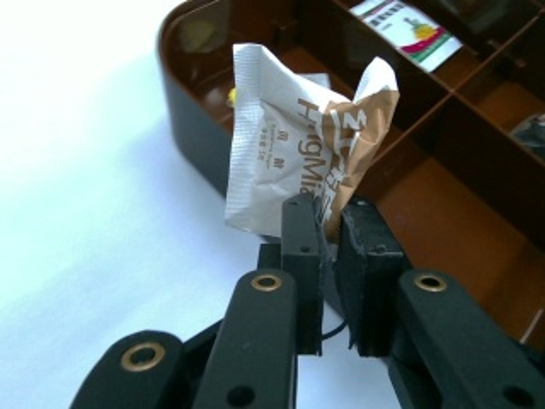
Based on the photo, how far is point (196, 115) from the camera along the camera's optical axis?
6.78 inches

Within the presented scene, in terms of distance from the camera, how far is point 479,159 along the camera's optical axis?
0.713 ft

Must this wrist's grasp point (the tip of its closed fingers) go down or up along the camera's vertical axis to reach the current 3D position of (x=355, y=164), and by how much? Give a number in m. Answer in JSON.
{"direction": "up", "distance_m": 0.018}

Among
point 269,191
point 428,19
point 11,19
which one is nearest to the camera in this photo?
point 269,191

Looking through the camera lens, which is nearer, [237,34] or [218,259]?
[218,259]

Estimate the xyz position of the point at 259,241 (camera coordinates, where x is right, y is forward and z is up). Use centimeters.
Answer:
(-0.7, 20.6, -2.0)

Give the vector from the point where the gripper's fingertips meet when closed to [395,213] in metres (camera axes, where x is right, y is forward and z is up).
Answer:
(0.059, 0.109, 0.002)

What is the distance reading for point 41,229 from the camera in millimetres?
195

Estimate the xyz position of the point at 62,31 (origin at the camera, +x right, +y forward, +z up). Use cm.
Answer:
(-14.0, 25.4, 11.6)

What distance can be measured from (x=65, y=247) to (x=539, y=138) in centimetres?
30.1

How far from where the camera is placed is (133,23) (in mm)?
266

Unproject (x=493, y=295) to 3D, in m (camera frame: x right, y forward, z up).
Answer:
(0.127, 0.205, -0.053)

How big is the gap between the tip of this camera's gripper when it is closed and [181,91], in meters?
0.100

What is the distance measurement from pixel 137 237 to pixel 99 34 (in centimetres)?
15.3

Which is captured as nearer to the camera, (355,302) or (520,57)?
(355,302)

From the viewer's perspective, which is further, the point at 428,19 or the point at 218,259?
the point at 428,19

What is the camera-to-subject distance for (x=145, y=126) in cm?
22.9

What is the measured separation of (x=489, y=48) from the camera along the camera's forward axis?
0.285m

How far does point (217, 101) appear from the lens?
9.41 inches

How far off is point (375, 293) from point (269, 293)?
0.024 m

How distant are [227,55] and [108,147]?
95 mm

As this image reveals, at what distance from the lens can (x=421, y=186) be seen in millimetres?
232

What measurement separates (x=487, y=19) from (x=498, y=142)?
13.5cm

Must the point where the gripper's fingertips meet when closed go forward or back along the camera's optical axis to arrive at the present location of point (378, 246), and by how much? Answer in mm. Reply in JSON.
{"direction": "back", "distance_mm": 35}

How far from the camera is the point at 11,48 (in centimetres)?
24.3

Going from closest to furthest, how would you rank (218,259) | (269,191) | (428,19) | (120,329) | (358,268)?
1. (358,268)
2. (269,191)
3. (120,329)
4. (218,259)
5. (428,19)

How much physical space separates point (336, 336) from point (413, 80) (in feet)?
0.514
